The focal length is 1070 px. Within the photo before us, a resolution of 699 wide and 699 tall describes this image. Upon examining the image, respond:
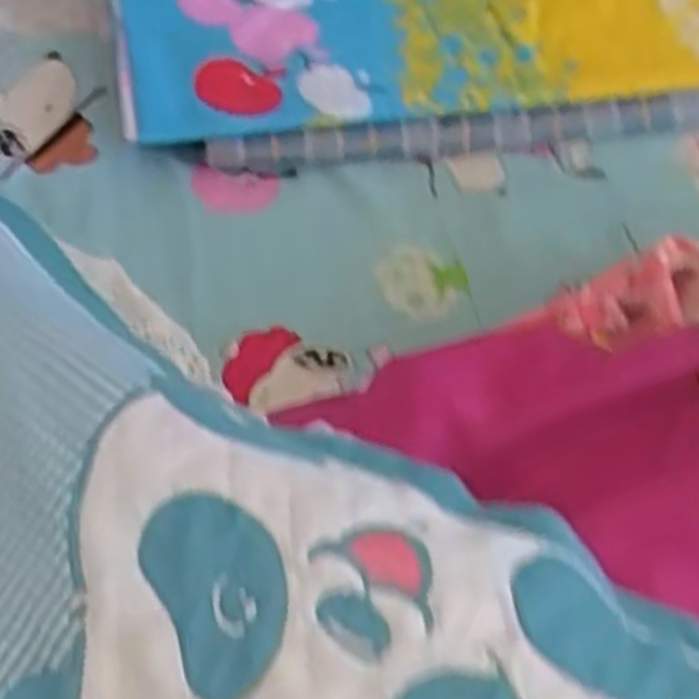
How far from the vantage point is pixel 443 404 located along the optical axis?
22.79 inches

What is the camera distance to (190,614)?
0.43 m

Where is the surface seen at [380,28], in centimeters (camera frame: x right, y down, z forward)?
(2.3, -23.9, 78.7)

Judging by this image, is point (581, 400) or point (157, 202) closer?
point (581, 400)

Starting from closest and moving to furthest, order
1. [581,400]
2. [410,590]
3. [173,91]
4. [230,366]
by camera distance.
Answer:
[410,590] < [581,400] < [230,366] < [173,91]

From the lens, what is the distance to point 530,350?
580mm

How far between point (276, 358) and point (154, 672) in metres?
0.27

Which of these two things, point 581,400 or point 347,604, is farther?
point 581,400

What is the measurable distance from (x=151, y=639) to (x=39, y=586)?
5.7 cm

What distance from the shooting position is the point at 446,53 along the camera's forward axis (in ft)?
2.49

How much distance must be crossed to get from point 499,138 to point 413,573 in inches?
16.21

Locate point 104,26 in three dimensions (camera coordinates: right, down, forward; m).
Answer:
(-0.184, -0.242, 0.797)

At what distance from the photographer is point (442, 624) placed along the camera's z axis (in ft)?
1.36

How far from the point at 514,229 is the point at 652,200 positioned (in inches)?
3.89

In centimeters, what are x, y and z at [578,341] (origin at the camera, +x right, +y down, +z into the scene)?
(12.5, -0.4, 58.1)

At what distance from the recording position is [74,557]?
1.482 feet

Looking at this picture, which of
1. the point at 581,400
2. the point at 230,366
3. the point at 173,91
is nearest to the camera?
the point at 581,400

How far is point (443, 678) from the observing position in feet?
1.32

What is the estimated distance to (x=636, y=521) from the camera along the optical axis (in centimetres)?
52.1

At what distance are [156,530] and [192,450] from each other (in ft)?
0.13

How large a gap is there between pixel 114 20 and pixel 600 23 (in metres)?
0.36

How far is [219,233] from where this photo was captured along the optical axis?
75.9 cm
